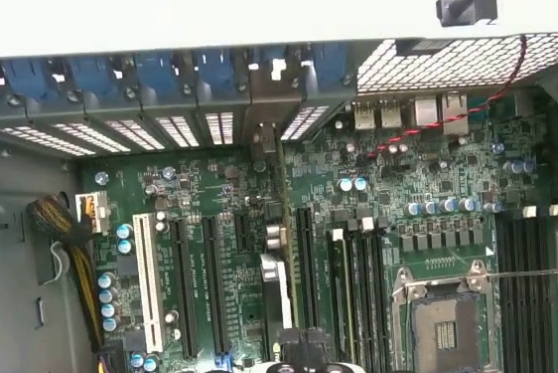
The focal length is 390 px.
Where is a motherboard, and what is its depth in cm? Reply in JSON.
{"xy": [227, 250], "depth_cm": 25.7}
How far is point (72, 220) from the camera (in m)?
0.186
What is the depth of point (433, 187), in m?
0.273
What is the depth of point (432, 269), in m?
0.275
